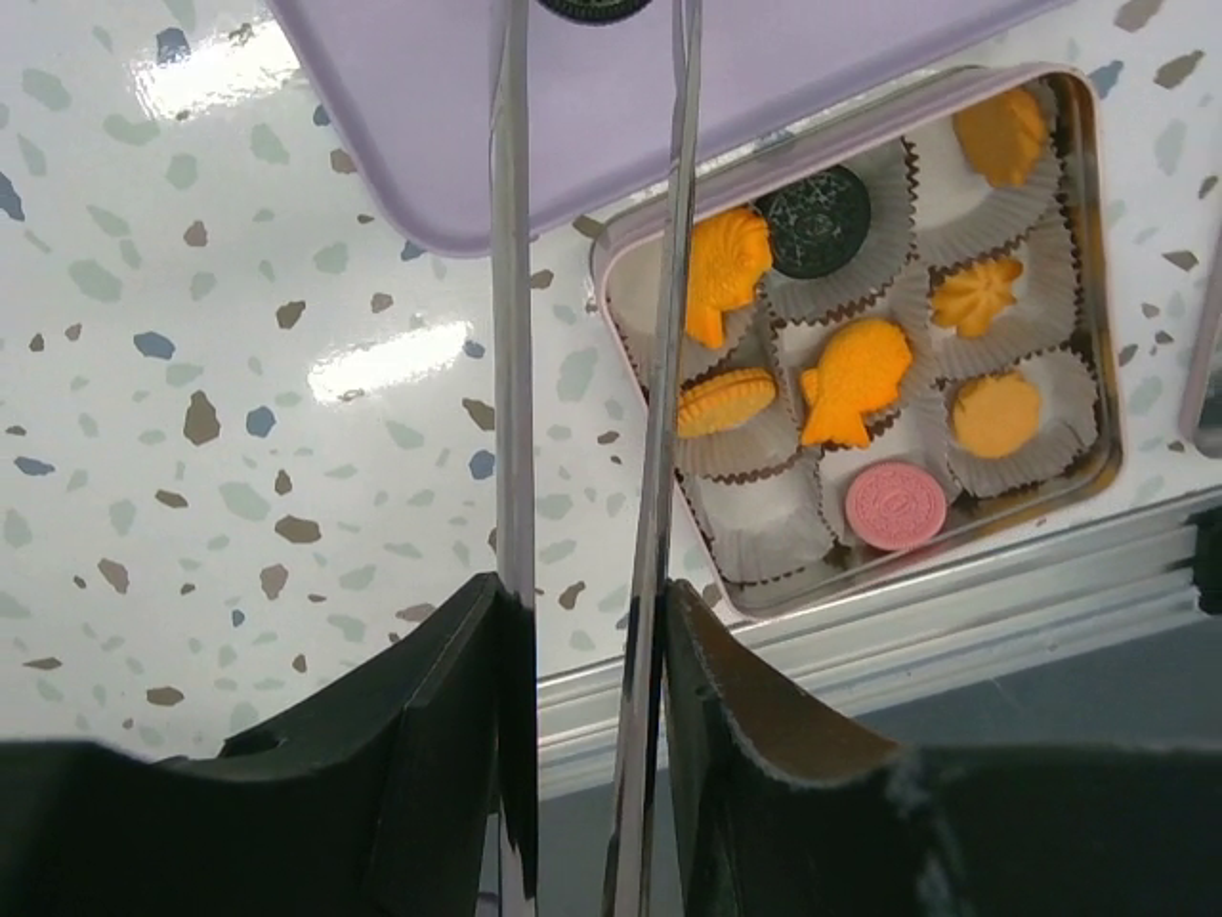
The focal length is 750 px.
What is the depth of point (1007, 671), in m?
0.44
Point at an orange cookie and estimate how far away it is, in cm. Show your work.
Location: (995, 419)
Edges: (952, 426), (1040, 407)
Size in the image = √((1040 − 952)² + (426 − 407)²) = 90 px
True size ≈ 4.1 cm
Distance = focal length × true size / size in the image = 750 × 4.1 / 90 = 34.2 cm
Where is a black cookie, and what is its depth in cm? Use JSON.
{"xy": [816, 214], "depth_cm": 29.2}
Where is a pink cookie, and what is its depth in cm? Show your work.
Location: (898, 501)
Edges: (846, 507), (946, 507)
Size in the image = 946 − 846 = 100 px
True size ≈ 4.4 cm
Distance = focal length × true size / size in the image = 750 × 4.4 / 100 = 33.0 cm
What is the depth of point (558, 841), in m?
0.47
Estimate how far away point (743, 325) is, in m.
0.30
